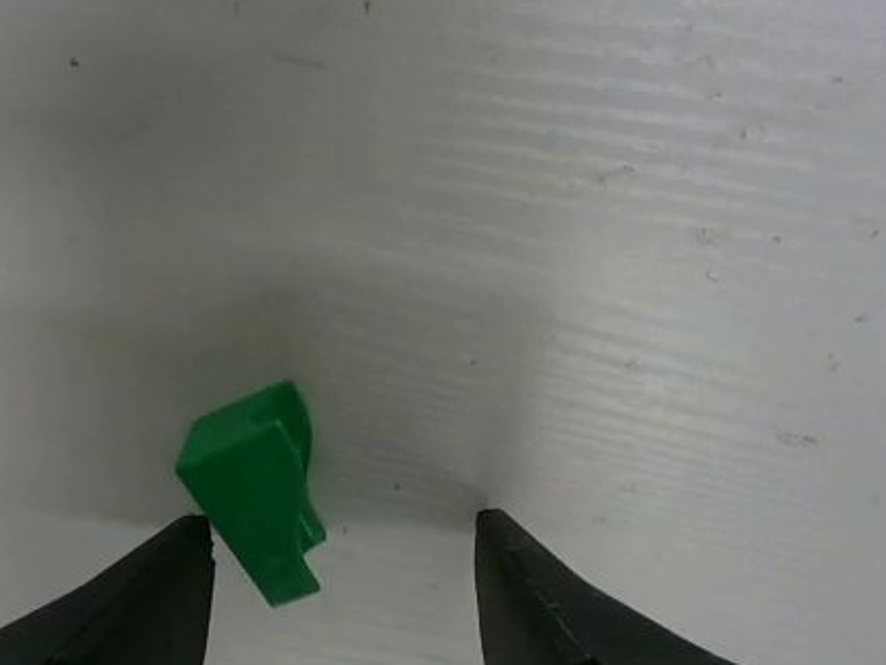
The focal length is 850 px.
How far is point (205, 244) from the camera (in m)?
0.130
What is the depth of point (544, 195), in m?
0.125
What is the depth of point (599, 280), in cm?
13.1
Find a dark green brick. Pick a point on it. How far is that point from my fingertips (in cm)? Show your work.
Where the fingertips would meet: at (343, 530), depth ≈ 14.9 cm
Dark green brick: at (245, 469), depth ≈ 13.1 cm
Forward = object depth − fingertip depth = 13.1 − 14.9 = -1.8 cm
Right of the fingertips ≈ -1.5 cm
Down from the fingertips ≈ -1.2 cm
Straight-line distance = √(forward² + right² + down²) = √((-1.8)² + (-1.5)² + (-1.2)²) = 2.6 cm
